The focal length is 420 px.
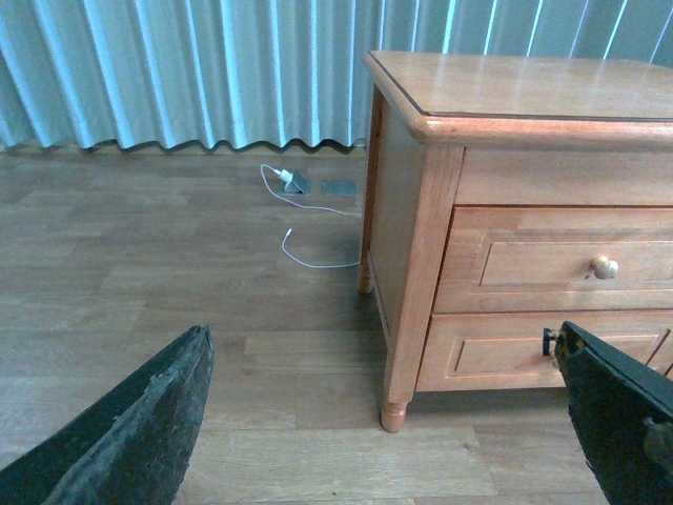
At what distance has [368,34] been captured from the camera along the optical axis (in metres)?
1.479

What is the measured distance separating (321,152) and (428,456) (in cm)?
137.2

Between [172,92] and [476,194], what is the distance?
4.828 feet

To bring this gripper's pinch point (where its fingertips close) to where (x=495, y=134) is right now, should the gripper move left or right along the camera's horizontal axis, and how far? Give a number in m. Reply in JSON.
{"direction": "right", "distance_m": 0.135}

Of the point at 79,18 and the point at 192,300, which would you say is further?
the point at 79,18

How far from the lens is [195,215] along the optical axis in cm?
126.9

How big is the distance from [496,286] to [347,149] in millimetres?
1353

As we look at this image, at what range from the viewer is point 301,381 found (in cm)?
76.1

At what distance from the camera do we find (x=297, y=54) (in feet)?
4.950

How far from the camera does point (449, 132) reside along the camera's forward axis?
37.0cm

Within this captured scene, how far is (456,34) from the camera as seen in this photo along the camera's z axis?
140.9cm

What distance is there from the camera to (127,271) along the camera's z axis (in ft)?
3.352

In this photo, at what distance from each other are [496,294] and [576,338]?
1.418ft

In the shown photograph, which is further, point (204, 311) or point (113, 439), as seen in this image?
point (204, 311)

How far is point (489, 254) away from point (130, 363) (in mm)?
676

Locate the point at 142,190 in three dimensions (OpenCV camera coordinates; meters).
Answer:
(-0.650, -0.226, 1.402)

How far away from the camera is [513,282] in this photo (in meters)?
0.494

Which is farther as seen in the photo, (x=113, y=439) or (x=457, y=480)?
(x=457, y=480)

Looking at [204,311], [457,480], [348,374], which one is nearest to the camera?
[457,480]

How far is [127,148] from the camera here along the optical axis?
1.687 meters

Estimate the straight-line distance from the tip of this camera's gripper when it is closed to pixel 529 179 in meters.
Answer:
0.378

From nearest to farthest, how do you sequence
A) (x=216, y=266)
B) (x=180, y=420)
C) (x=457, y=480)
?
(x=180, y=420) < (x=457, y=480) < (x=216, y=266)

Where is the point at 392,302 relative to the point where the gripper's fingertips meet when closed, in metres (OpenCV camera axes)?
(0.071, 0.041, 0.487)

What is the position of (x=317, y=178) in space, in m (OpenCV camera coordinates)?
(-0.069, -0.291, 1.531)

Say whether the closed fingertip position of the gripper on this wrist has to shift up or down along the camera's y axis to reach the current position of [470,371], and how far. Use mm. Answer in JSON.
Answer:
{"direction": "down", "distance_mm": 137}

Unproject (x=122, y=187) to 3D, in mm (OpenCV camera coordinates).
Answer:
(-728, -240, 1422)

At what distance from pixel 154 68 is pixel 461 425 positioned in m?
1.504
